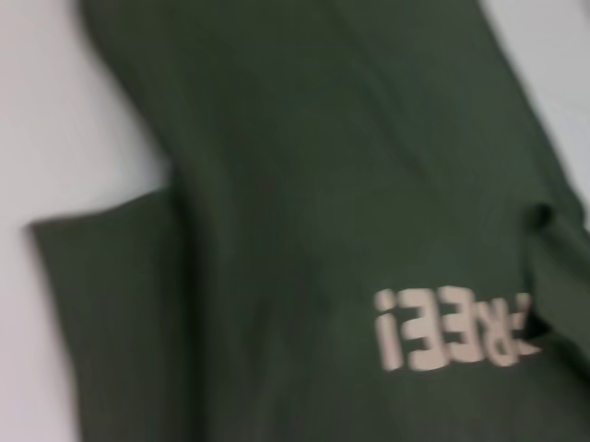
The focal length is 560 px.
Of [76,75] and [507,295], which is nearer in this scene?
[76,75]

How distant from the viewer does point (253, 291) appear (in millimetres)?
314

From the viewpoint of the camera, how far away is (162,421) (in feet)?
0.874

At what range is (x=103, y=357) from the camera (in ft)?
0.856

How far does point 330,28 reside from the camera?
47.9cm

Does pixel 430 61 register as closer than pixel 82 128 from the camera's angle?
No

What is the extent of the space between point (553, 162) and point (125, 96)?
0.473 meters

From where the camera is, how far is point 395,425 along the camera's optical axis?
343 mm

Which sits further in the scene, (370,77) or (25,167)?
(370,77)

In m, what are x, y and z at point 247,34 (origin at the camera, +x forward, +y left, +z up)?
(0.410, 0.030, 0.138)

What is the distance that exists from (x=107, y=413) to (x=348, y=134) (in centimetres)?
26.5

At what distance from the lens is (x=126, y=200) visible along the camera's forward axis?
0.300 meters

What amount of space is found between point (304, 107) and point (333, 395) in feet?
0.676

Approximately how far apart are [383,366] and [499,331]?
130 millimetres

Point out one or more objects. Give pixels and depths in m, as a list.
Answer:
- shirt (323, 183): 0.390 m

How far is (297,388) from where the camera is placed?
31.0 cm

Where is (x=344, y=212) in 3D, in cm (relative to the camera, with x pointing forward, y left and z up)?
(39.0, -3.9, 0.9)

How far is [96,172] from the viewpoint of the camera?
0.296 metres
